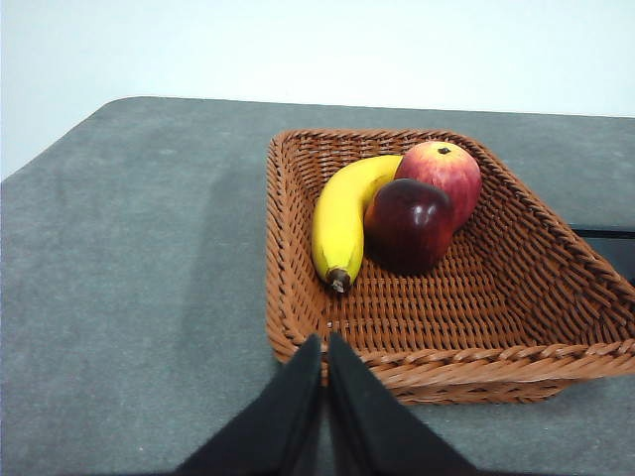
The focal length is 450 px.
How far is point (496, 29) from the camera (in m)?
0.646
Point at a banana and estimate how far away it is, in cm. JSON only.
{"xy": [349, 190], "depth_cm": 34.9}
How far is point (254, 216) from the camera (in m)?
0.407
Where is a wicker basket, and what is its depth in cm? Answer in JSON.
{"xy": [521, 316], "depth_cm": 29.1}
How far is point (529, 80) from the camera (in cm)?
69.3
